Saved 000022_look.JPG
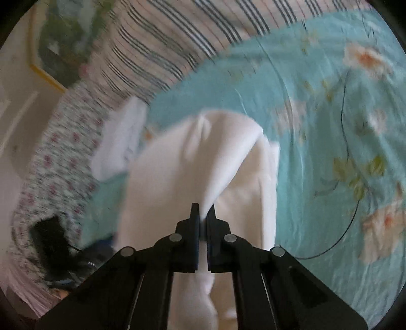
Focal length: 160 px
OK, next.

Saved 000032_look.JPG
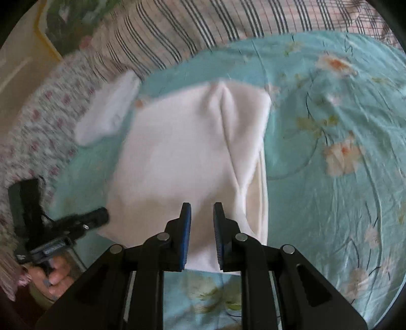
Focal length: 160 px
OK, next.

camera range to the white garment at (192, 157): 197 millimeters
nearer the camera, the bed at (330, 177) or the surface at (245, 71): The bed at (330, 177)
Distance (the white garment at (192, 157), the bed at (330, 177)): 166 millimeters
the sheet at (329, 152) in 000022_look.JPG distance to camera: 134 millimeters
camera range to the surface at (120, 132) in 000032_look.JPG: 464 millimeters
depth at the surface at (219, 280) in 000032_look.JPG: 134 millimeters
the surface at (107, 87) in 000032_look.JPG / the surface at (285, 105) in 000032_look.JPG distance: 791 millimeters
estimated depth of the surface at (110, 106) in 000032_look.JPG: 489 millimeters
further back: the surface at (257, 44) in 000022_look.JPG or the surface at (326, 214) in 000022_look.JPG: The surface at (257, 44) in 000022_look.JPG
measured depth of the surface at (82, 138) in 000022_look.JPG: 563 millimeters
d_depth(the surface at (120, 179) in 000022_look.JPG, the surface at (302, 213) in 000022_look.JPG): 378 millimeters
